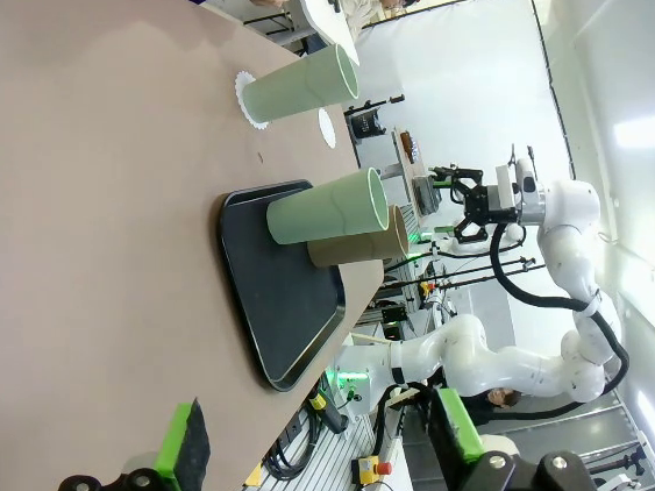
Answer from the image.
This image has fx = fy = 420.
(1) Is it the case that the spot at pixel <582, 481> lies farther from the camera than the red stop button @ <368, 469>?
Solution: no
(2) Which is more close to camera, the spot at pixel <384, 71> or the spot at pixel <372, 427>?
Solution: the spot at pixel <372, 427>
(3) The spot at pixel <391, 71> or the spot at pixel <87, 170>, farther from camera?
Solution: the spot at pixel <391, 71>
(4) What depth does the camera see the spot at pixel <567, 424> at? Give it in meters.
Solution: 3.36 m
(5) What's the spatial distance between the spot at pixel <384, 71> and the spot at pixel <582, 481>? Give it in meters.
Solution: 3.58 m
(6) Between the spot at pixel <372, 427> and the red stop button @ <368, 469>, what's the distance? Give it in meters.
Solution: 0.23 m
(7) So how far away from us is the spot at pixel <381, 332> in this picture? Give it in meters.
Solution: 2.57 m
